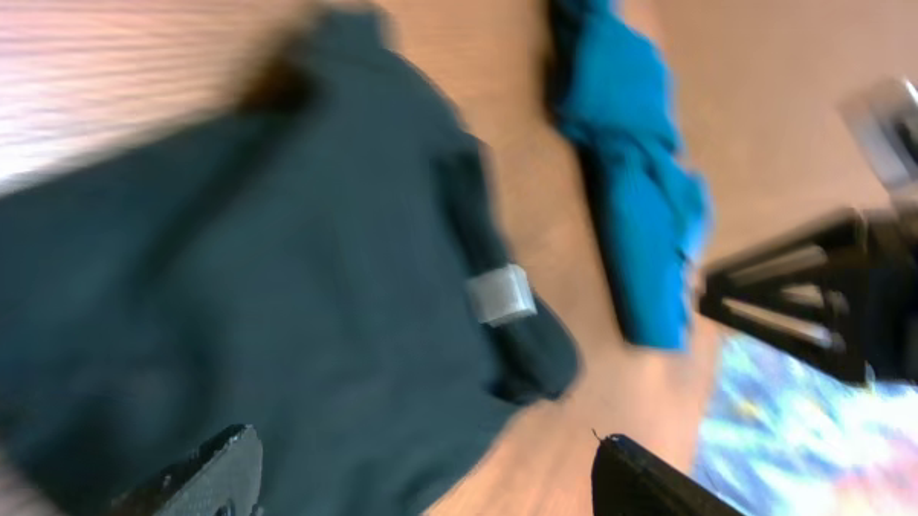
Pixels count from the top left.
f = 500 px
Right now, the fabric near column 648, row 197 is 44.5 cm from the gripper tips.
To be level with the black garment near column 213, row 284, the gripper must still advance 7.4 cm.
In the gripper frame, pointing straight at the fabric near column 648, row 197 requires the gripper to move down.
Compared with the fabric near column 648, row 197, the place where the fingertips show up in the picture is lower.
